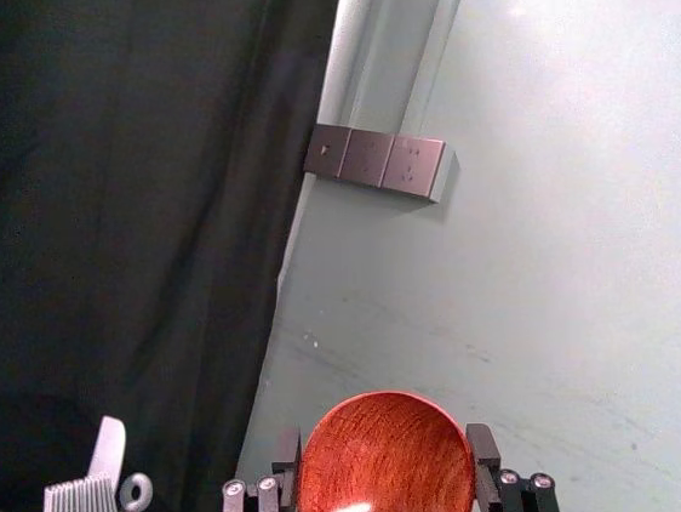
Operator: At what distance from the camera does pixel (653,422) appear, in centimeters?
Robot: 53.8 centimeters
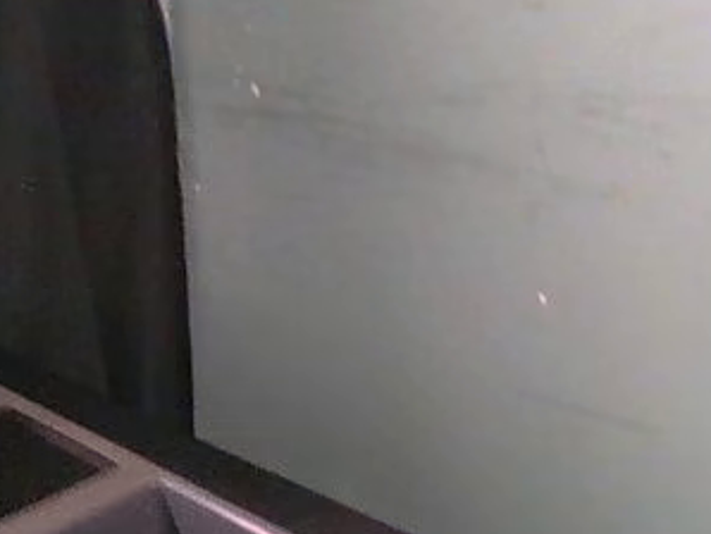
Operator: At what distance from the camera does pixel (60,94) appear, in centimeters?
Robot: 92.7 centimeters
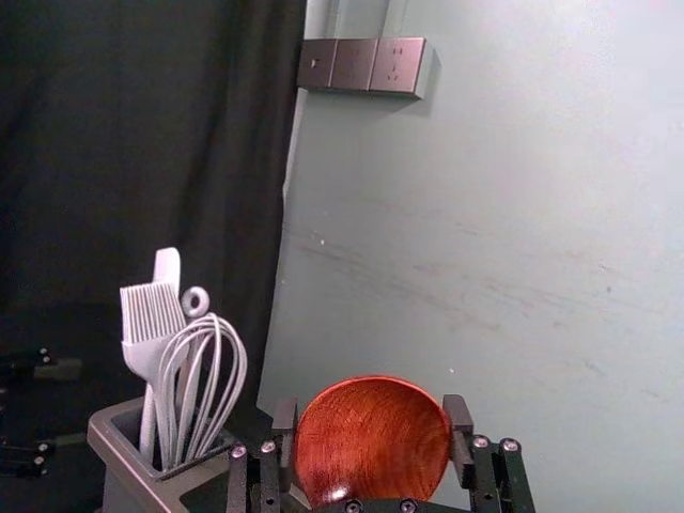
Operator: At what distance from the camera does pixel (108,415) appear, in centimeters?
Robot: 25.0 centimeters
